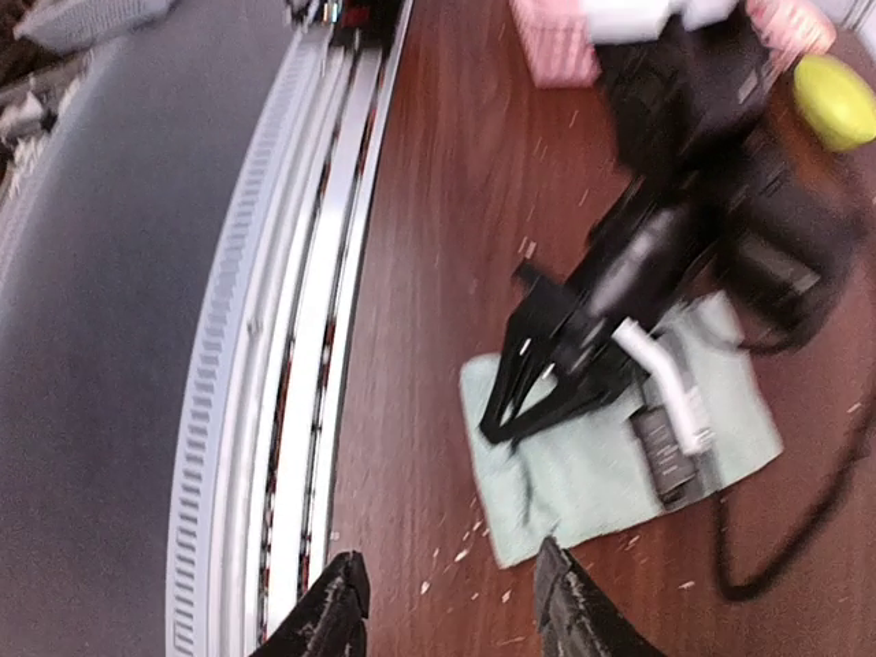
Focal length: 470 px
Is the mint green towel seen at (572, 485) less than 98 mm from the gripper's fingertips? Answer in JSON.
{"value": false}
